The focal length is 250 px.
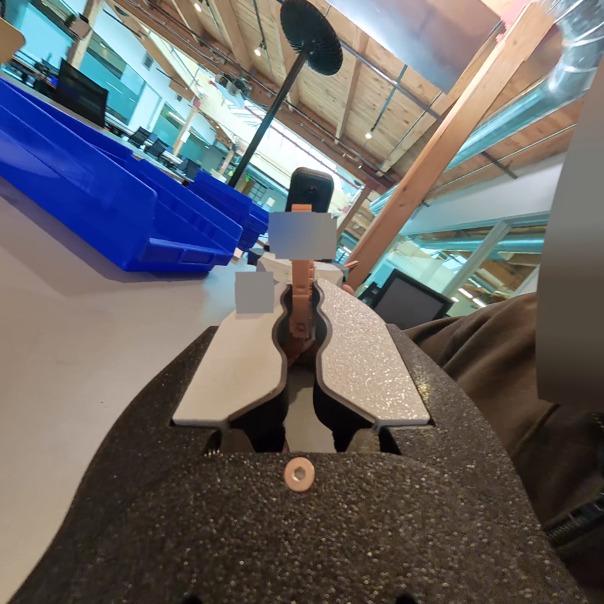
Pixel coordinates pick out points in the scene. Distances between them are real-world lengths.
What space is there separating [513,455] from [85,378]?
34.7 cm

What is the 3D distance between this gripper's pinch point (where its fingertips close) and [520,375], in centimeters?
27.0

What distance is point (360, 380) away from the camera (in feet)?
0.24

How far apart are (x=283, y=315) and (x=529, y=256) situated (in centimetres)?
495.1

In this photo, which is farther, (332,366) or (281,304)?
(281,304)

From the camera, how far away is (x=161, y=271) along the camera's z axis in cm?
35.8

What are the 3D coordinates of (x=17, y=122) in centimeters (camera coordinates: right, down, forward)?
(-33.3, -21.0, 29.6)

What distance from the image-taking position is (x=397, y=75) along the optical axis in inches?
129.16

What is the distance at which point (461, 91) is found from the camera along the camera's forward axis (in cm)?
264.8

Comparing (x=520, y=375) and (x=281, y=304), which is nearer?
(x=281, y=304)

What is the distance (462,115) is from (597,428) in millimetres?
2084

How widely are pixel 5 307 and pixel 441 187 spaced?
231.59 inches

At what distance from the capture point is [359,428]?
0.217ft

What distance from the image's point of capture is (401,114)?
3.93 metres

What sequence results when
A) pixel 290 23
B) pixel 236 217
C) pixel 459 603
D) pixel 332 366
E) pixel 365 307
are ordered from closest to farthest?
pixel 459 603 < pixel 332 366 < pixel 365 307 < pixel 236 217 < pixel 290 23

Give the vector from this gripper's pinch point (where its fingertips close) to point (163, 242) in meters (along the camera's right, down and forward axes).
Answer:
(-0.166, -0.062, 0.161)

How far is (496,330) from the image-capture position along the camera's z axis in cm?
30.6

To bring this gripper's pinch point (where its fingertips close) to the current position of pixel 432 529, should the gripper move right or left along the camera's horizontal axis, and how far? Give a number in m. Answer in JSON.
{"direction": "right", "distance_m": 0.023}

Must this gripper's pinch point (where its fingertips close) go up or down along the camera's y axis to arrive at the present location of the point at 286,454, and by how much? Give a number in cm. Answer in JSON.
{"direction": "down", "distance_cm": 4.1}

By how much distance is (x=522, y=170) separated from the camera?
9.909 feet

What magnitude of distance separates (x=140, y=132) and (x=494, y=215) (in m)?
5.55

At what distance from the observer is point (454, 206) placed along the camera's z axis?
4124mm

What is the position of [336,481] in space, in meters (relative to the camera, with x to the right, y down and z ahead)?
(0.007, 0.034, 0.049)

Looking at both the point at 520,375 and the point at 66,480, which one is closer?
the point at 66,480

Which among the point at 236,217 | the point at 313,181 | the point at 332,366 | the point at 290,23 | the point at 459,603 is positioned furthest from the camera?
the point at 290,23

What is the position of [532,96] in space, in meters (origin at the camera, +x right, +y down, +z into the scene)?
(1.586, -1.411, 1.742)

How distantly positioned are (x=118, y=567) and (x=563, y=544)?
0.28m
